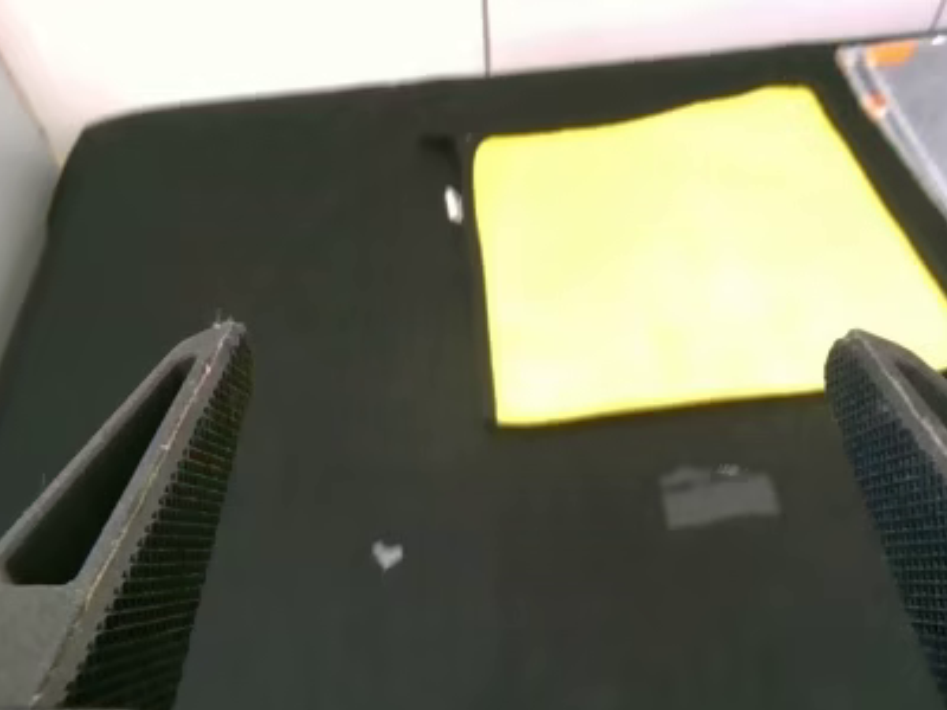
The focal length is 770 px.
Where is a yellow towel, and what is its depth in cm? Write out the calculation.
Pixel: (690, 237)
Edge pixels: (487, 292), (893, 221)
Size in the image = √((893 - 487)² + (292 - 221)²) = 412 px
Real size ≈ 28.1 cm
Depth = focal length × real size / size in the image = 770 × 28.1 / 412 = 52.5 cm
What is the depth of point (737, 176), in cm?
54.7
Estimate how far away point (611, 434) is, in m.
0.434
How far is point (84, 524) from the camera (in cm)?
8.6
